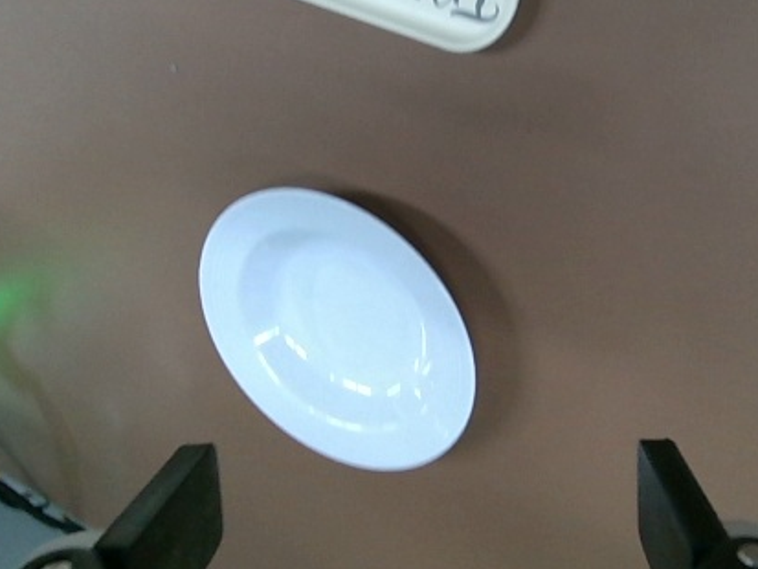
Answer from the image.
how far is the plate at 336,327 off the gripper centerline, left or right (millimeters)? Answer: 87 mm left
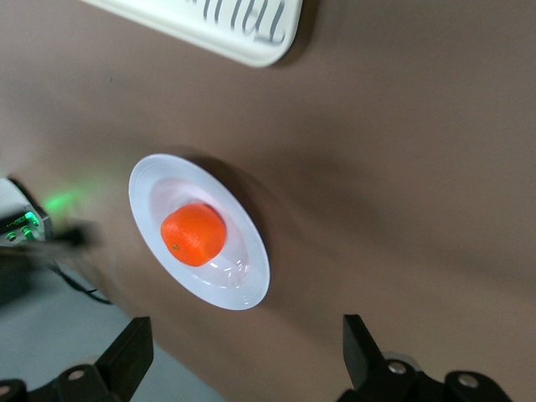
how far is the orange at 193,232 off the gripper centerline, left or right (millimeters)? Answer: 73 mm left
